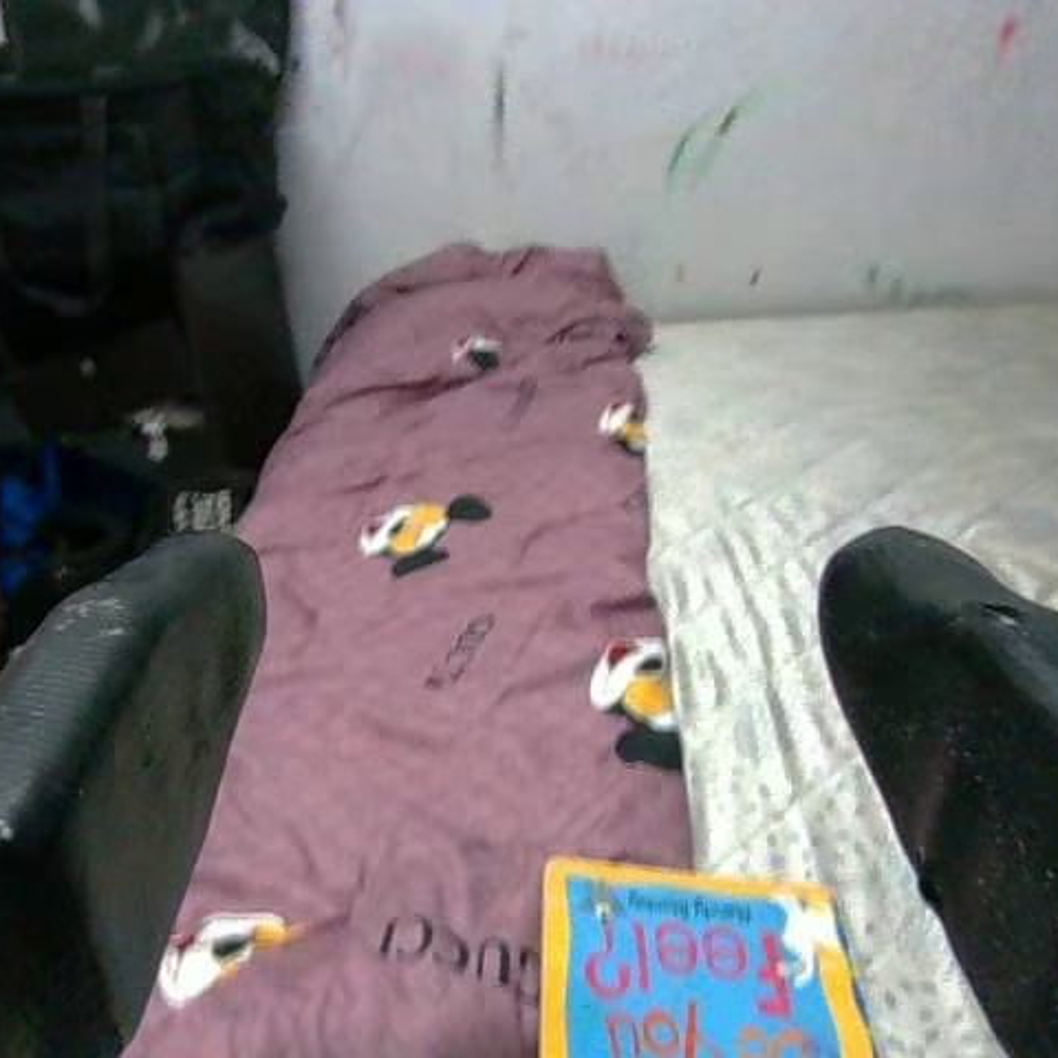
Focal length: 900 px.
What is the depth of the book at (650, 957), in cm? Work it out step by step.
Real span ≈ 15.4 cm
Edge pixels: (541, 957), (847, 957)
Span in the image = 847 - 541 = 306 px
Distance from the camera = focal length · real span / span in the image = 900 · 15.4 / 306 = 45.3 cm
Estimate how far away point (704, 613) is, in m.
0.739
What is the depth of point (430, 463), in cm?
98.9
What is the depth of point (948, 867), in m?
0.078
